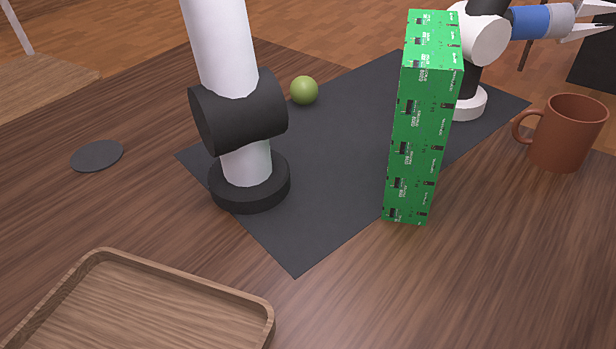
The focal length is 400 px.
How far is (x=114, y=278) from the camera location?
51.5 centimetres

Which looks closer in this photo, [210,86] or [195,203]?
[210,86]

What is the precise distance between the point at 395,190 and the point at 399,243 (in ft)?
0.244

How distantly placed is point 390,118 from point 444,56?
0.336 metres

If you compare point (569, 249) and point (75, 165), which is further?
point (75, 165)

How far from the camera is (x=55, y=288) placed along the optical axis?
48.3 centimetres

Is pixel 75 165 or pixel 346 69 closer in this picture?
pixel 75 165

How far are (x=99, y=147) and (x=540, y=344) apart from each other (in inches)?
28.48

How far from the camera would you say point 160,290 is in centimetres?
50.0

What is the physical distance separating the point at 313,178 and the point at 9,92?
126.7cm

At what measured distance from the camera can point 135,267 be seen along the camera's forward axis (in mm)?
522

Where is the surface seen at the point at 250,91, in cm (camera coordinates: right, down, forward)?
(-7.1, -10.3, 50.0)

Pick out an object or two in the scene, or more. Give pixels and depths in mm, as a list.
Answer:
- ball [304, 90]: 765 mm
- coaster [96, 156]: 699 mm
- mug [562, 134]: 597 mm
- box [423, 113]: 446 mm

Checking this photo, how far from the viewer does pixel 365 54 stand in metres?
2.490

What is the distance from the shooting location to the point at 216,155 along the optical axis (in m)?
0.518

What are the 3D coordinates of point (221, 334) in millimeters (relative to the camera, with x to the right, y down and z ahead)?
(-98, 181, 456)

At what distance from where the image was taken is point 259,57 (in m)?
0.968

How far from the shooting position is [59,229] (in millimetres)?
583
